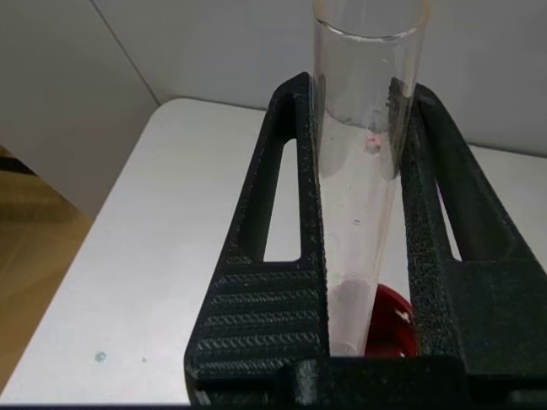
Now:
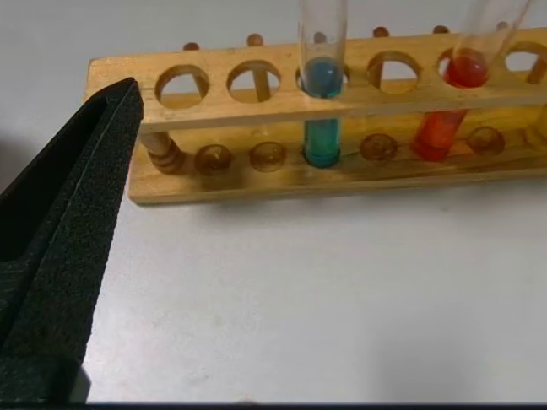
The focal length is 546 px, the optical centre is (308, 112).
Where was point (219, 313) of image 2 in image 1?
out of view
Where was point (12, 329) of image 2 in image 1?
on the gripper
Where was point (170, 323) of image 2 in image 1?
out of view
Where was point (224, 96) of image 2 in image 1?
out of view
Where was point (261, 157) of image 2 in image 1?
out of view
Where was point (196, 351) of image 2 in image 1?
out of view
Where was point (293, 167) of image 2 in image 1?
out of view
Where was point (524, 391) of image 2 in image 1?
out of view
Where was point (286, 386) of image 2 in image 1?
out of view
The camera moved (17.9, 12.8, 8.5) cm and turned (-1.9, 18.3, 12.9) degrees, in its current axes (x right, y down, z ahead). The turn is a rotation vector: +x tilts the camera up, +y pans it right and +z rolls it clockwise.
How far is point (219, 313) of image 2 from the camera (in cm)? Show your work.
In image 1: out of view, so can't triangulate
Depth by eye ≈ 26.9 cm
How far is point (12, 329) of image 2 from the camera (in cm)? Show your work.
In image 1: it moves with the camera, so can't triangulate
Depth by eye ≈ 6.9 cm
